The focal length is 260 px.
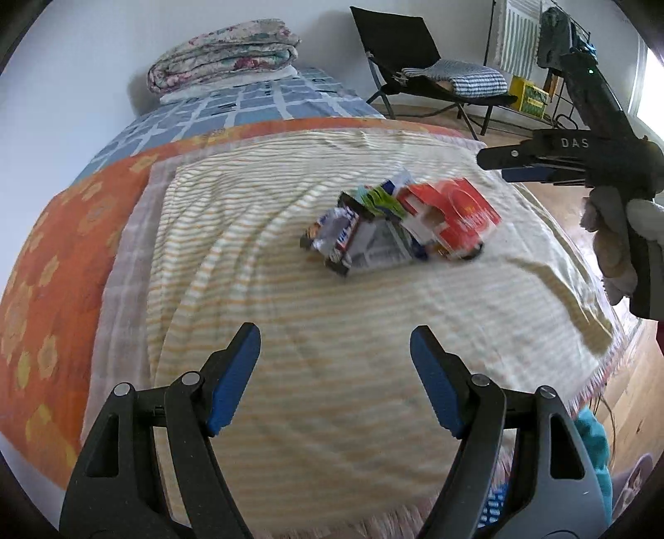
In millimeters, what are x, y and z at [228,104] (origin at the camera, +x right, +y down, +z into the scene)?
(-346, -522, 683)

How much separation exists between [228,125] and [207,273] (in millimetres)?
511

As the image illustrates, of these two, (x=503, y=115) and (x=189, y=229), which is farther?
(x=503, y=115)

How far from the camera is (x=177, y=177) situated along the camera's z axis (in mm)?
301

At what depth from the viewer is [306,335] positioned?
0.18m

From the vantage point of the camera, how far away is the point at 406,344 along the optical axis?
0.586 feet

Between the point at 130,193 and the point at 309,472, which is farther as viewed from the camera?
the point at 130,193

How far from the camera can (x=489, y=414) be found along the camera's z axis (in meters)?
0.05

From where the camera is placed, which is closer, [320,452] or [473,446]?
[473,446]

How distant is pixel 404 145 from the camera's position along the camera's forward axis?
1.292ft

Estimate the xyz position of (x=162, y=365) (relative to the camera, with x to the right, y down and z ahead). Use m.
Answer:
(-0.127, 0.077, 0.148)

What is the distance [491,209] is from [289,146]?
0.29m

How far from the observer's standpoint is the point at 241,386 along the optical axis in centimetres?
8.6

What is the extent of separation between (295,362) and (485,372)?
0.15 metres

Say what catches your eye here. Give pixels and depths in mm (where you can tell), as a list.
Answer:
- folded floral quilt [224, 54]: 776 mm
- red carton [461, 216]: 211 mm
- striped cream blanket [315, 331]: 182 mm
- black folding chair [398, 41]
- blue checked sheet [249, 103]: 671 mm
- silver wrapper [332, 230]: 213 mm

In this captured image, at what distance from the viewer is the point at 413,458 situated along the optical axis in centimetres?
12.6

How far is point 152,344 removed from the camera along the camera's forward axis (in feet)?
0.52

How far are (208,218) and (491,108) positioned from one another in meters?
1.80
